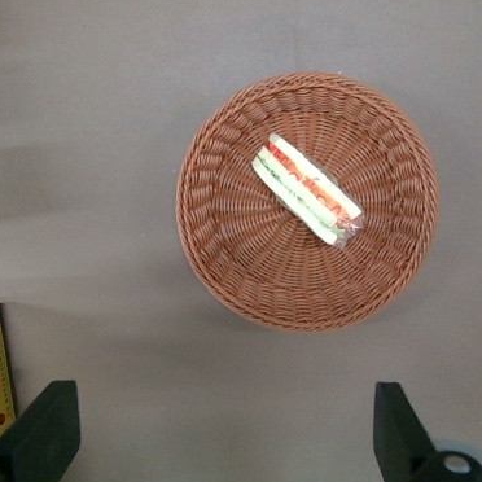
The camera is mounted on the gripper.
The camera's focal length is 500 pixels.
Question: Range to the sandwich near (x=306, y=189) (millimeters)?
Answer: About 519 millimeters

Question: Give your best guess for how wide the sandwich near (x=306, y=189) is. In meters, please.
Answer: About 0.051 meters

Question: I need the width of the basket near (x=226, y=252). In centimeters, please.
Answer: About 28.9 centimeters

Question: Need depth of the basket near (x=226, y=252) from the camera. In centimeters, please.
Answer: About 61.1 centimeters

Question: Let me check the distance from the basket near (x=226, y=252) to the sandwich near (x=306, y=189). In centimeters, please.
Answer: About 14.6 centimeters

